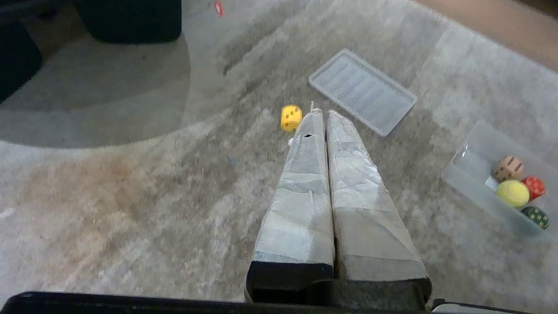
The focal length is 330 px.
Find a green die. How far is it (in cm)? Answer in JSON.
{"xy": [532, 212], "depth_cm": 73.5}
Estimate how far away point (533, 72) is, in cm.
105.8
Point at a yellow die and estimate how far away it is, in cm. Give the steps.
Position in the image: (290, 112)
Opposite edges: (291, 105), (291, 130)
Size in the image = 130 - 105 = 25 px
True size ~ 6.4 cm
Distance from the camera = focal length * true size / size in the image = 330 * 6.4 / 25 = 84.5 cm
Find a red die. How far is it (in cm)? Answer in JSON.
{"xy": [534, 184], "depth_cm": 76.9}
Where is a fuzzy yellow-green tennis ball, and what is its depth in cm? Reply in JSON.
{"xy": [511, 190], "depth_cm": 75.5}
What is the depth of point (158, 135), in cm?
78.9
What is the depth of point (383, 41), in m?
1.053
